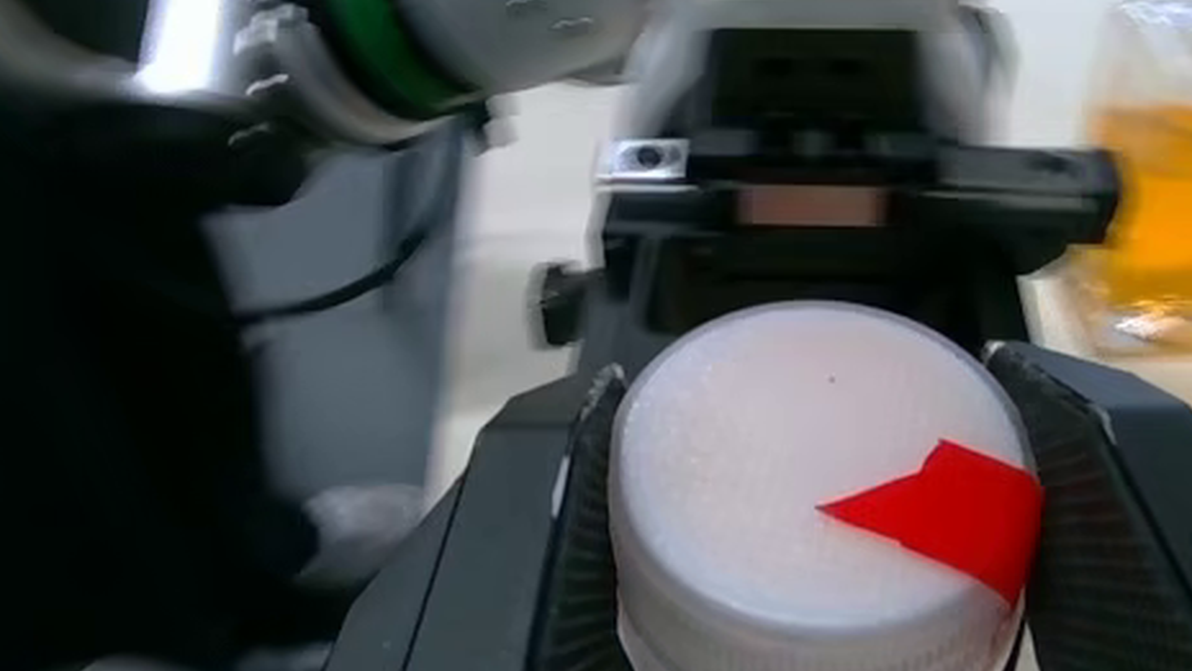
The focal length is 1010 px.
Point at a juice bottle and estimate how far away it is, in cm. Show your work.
Pixel: (818, 662)
Opposite edges: (622, 617), (1012, 631)
Size in pixels = √((1012 − 622)² + (631 − 617)²) = 390 px
Actual size ≈ 3.1 cm
Depth = focal length × actual size ÷ size in pixels = 1010 × 3.1 ÷ 390 = 8.0 cm
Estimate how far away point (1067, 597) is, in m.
0.078
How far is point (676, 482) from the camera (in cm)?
8.4
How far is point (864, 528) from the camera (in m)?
0.079
